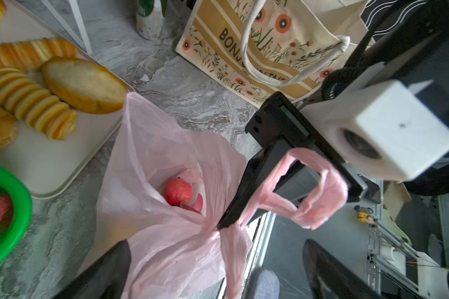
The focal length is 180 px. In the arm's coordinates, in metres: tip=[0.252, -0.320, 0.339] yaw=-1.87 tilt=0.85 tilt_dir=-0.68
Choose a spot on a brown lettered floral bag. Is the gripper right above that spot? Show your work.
Brown lettered floral bag: pixel (243, 55)
Going straight down, the gripper lands at: (156, 221)
Gap right in the image ~ 0.128 m
Gap up in the image ~ 0.306 m
Image right, in the arm's axes = (cos(yaw), sin(yaw)) = (cos(-1.87), sin(-1.87)) = (-0.295, -0.956)
Image up, in the arm's axes = (-sin(yaw), cos(yaw)) = (0.956, -0.295)
Move = gap right * image right + gap up * image up = 0.128 * (-0.295, -0.956) + 0.306 * (0.956, -0.295) = (0.255, -0.213) m
Goal = tip + move = (0.252, -0.320) + (0.255, -0.213) = (0.507, -0.533) m
Distance to move = sqrt(0.255**2 + (-0.213)**2) = 0.332 m
Lined up (within 0.02 m)? 0.332 >= 0.02, so no
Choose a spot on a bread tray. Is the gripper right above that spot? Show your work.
Bread tray: pixel (50, 154)
Going straight down, the gripper lands at: (156, 221)
Gap right in the image ~ -0.199 m
Gap up in the image ~ 0.115 m
Image right, in the arm's axes = (cos(yaw), sin(yaw)) = (cos(-1.87), sin(-1.87)) = (-0.295, -0.956)
Image up, in the arm's axes = (-sin(yaw), cos(yaw)) = (0.956, -0.295)
Move = gap right * image right + gap up * image up = -0.199 * (-0.295, -0.956) + 0.115 * (0.956, -0.295) = (0.169, 0.156) m
Goal = tip + move = (0.252, -0.320) + (0.169, 0.156) = (0.421, -0.164) m
Distance to move = sqrt(0.169**2 + 0.156**2) = 0.230 m
Lined up (within 0.02 m)? 0.230 >= 0.02, so no
